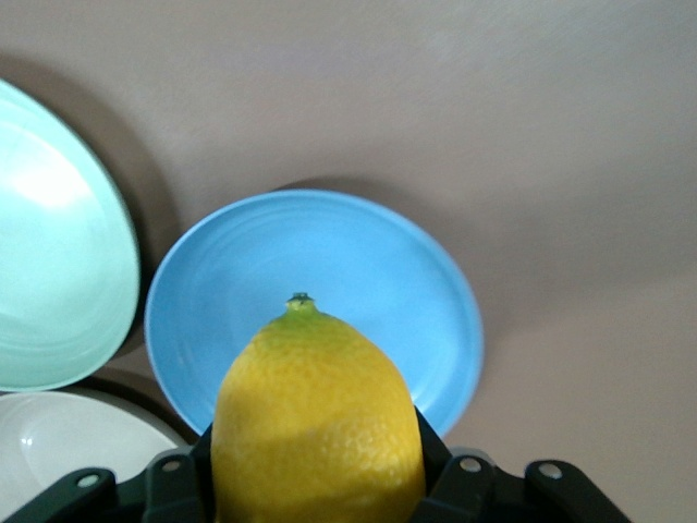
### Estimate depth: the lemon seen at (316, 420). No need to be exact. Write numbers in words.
Eleven centimetres

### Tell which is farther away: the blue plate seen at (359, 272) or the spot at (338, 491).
The blue plate seen at (359, 272)

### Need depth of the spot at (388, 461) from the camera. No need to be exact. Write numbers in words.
Ten centimetres

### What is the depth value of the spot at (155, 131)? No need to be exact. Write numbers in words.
Twenty-three centimetres

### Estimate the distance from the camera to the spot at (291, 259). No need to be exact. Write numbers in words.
Twenty-five centimetres

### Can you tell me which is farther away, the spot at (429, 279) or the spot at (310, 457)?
The spot at (429, 279)

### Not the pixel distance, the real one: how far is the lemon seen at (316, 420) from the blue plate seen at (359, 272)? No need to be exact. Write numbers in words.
Fifteen centimetres

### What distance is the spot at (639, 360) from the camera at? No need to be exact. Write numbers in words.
Twenty-six centimetres

